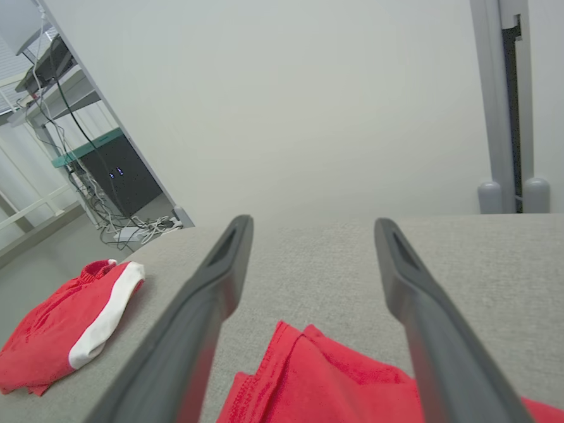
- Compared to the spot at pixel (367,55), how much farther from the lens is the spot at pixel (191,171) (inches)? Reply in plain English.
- Approximately 18.2 in.
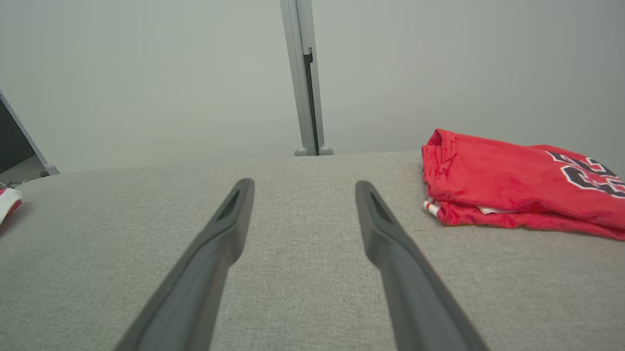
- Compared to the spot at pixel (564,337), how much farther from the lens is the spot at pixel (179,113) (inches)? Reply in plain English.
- Approximately 22.1 in.
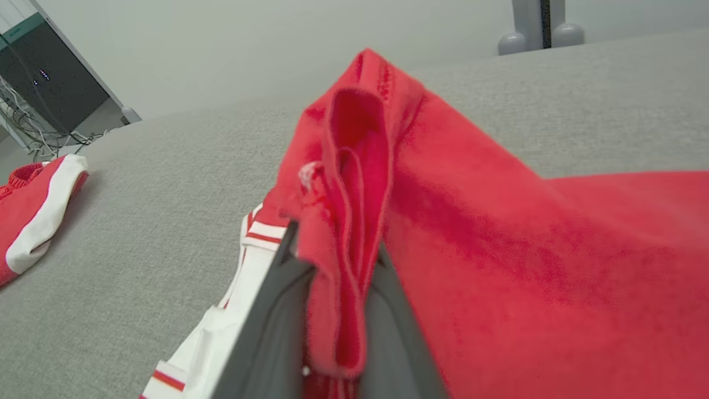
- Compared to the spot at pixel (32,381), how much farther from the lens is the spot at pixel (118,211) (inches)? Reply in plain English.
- Approximately 4.2 in.
